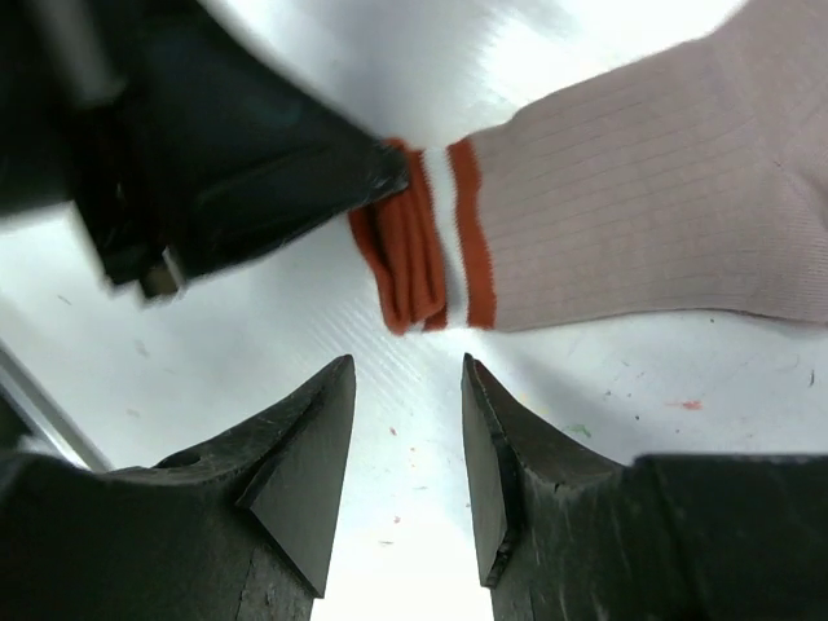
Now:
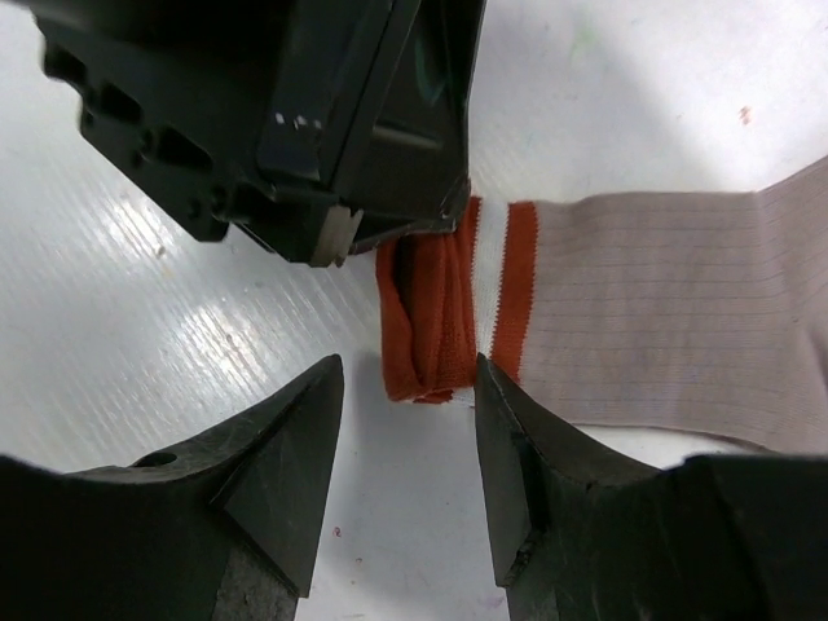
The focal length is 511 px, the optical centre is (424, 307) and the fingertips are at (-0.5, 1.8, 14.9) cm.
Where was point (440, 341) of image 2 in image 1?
[409, 284]
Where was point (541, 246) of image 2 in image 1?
[484, 175]
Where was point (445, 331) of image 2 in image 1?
[415, 275]
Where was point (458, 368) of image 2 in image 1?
[435, 299]
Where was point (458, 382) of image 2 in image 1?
[433, 311]
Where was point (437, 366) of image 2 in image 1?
[410, 305]
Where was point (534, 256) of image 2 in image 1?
[480, 186]
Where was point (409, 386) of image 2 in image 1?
[394, 324]
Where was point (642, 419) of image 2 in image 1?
[615, 308]
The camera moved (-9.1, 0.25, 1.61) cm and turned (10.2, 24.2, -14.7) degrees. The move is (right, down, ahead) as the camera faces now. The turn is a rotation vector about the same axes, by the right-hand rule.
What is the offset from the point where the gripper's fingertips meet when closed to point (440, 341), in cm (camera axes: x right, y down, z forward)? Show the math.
Same point in image 1: (409, 284)
Lens distortion: small
Without the rotation = (409, 284) rotated by (-10.2, -24.2, 14.7) degrees = (172, 345)
Parallax in x = 172 - 440 = -268 px
Pixels from centre = 172 - 424 = -252 px
Depth = (focal length * move right - pixels from centre * move ahead) / parallax = (511 * (-9.1) - (-252) * 1.61) / (-268) = (-4650.1 - (-405.72)) / (-268) = -4244.38 / (-268) = 15.8 cm
Right of the camera = (x - centre x) * depth / focal length = (440 - 424) * 15.8 / 511 = 0.5 cm
Down from the camera = (y - centre y) * depth / focal length = (341 - 307) * 15.8 / 511 = 1.1 cm
Offset = (right, down, depth) - fingertips = (0.5, 1.1, 15.8) - (-0.5, 1.8, 14.9) = (1.0, -0.7, 0.9) cm
Between the fingers? maybe
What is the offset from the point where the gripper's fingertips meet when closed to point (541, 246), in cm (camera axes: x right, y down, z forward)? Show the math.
Same point in image 1: (484, 175)
Lens distortion: small
Without the rotation = (484, 175) rotated by (-10.2, -24.2, 14.7) degrees = (287, 258)
Parallax in x = 287 - 541 = -254 px
Pixels from centre = 287 - 424 = -137 px
Depth = (focal length * move right - pixels from centre * move ahead) / parallax = (511 * (-9.1) - (-137) * 1.61) / (-254) = (-4650.1 - (-220.57)) / (-254) = -4429.53 / (-254) = 17.4 cm
Right of the camera = (x - centre x) * depth / focal length = (541 - 424) * 17.4 / 511 = 4.0 cm
Down from the camera = (y - centre y) * depth / focal length = (246 - 307) * 17.4 / 511 = -2.1 cm
Offset = (right, down, depth) - fingertips = (4.0, -2.1, 17.4) - (-0.5, 1.8, 14.9) = (4.5, -3.9, 2.5) cm
Between the fingers? no
